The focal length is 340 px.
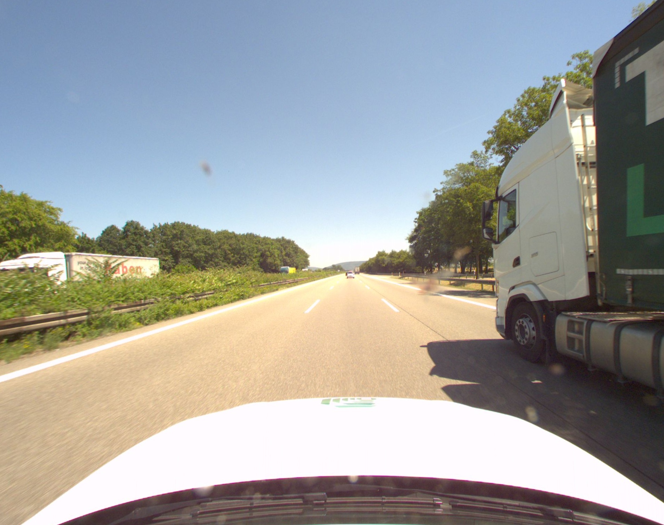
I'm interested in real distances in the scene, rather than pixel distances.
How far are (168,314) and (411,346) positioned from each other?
29.8 feet

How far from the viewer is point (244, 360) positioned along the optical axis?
5980mm

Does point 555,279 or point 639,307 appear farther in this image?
point 555,279

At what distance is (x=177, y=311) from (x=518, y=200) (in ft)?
38.4

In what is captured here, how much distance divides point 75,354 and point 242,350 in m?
3.27

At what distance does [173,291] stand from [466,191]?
105 feet

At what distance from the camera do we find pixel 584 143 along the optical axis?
4057 millimetres

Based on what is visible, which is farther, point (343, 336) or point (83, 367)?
point (343, 336)

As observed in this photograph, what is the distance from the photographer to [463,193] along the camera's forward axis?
118 ft

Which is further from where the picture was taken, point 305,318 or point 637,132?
point 305,318

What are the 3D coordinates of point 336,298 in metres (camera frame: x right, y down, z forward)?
(0.28, 2.08, 20.06)

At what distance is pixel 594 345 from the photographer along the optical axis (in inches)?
156

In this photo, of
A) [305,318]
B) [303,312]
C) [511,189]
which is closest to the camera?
[511,189]

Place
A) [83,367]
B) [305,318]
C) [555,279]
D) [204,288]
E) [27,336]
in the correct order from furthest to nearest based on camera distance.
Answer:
[204,288]
[305,318]
[27,336]
[83,367]
[555,279]

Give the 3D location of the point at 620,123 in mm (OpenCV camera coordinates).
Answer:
(3045, -1445, 3520)

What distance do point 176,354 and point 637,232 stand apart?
721 centimetres

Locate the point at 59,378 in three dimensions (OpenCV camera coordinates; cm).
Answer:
(-410, 173, 527)

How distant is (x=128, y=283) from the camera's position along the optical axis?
35.8 feet

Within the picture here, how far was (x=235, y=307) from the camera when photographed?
53.1 feet

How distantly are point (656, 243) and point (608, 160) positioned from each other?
3.42 ft

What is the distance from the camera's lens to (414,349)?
6.51 metres

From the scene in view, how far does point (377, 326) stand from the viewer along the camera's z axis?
367 inches

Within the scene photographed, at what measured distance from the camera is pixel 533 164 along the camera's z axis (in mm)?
5226
